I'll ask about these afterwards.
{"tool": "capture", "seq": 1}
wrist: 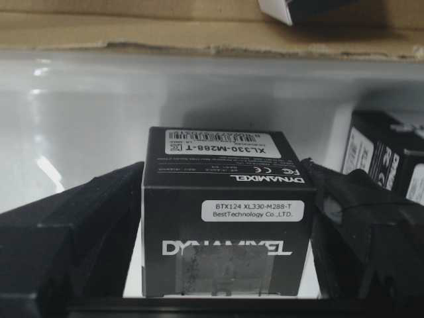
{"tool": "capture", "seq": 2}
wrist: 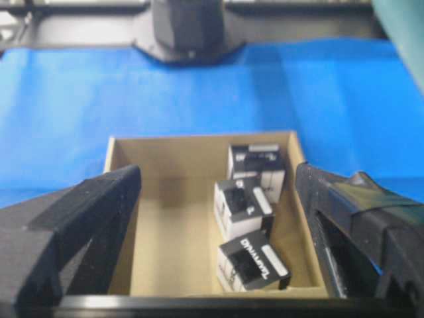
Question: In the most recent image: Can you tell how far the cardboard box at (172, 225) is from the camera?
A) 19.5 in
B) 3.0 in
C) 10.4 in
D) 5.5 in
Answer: A)

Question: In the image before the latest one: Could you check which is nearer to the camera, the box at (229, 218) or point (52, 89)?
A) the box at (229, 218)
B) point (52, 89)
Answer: A)

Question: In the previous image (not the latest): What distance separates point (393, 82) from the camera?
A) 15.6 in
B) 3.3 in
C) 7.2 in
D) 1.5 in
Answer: C)

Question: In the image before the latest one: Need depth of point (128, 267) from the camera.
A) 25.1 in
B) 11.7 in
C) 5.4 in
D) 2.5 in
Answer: C)

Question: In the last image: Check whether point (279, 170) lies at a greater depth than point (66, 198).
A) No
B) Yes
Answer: B)

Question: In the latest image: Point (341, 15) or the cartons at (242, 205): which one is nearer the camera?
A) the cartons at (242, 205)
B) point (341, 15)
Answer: A)

